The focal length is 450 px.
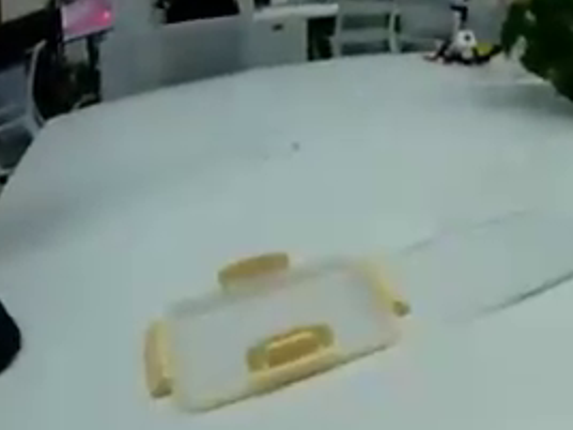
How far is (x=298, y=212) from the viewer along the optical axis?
0.489m

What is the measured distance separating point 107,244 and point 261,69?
81.1 cm

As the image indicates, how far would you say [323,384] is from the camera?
0.289 meters

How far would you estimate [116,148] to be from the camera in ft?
2.476

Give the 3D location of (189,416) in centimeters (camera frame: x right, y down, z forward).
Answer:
(-7.4, 12.8, 28.1)

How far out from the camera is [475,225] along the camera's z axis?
0.432m

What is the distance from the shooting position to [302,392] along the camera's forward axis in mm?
286

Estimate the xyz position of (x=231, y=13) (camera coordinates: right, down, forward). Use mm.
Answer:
(-380, -1104, 2386)

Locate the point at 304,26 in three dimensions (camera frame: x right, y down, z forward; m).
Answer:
(0.046, -1.222, 2.824)

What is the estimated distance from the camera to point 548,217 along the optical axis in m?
0.429

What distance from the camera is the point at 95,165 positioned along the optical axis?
2.291ft

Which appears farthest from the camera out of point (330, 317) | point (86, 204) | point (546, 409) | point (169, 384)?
point (86, 204)

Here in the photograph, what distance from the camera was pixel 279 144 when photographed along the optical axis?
672mm

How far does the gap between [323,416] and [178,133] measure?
607mm

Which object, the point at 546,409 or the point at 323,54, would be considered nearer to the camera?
the point at 546,409

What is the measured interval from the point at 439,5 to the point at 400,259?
2.413 meters

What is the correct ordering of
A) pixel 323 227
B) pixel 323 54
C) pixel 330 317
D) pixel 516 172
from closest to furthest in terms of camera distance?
1. pixel 330 317
2. pixel 323 227
3. pixel 516 172
4. pixel 323 54

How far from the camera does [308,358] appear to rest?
29.1 cm

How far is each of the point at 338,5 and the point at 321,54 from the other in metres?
0.352

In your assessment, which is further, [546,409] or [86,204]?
[86,204]

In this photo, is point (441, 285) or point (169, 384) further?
point (441, 285)

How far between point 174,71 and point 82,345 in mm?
930

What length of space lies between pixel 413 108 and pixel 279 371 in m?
0.619
